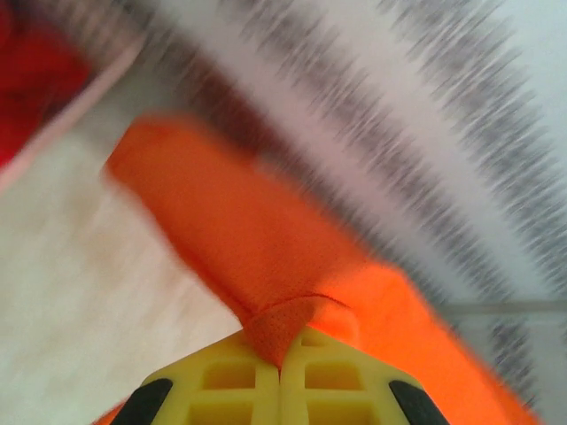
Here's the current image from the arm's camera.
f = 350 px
1. Give the range difference of the spot at (539,400) relative to the spot at (556,162). Use a full sentence.
Seen from the camera, the spot at (539,400) lies further off than the spot at (556,162) by about 227 mm.
2. Work out how much farther the spot at (230,87) lies from the camera than the spot at (73,94) does. Use a full sentence.
Along the depth axis, the spot at (230,87) lies beyond the spot at (73,94) by 133 mm.
3. How much distance separates the camera from the spot at (48,336)? Use a full sentence.
The camera is separated from the spot at (48,336) by 325 mm.
4. what is distance of the spot at (267,359) to the camera
Use a full sentence.
Seen from the camera, the spot at (267,359) lies at a depth of 72 mm.
5. Range to the spot at (311,71)? Use a full sentence.
Relative to the camera, the spot at (311,71) sits at a depth of 408 mm.
6. Give the 3D distance separating the spot at (311,71) and the spot at (230,87). Use a full sentence.
The spot at (311,71) and the spot at (230,87) sit about 110 mm from each other.
